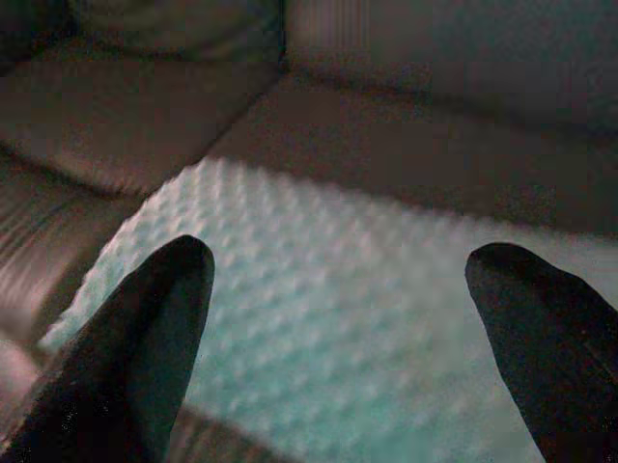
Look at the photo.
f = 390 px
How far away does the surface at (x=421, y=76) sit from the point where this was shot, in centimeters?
44.5cm or so.
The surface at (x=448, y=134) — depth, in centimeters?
I'd estimate 40.8cm.
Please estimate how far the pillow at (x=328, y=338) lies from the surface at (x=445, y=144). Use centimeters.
I get 26.8cm.
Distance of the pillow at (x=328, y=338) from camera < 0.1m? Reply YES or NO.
NO.
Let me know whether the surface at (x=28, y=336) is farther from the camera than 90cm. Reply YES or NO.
NO.
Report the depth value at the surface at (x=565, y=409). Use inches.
Approximately 2.7in.
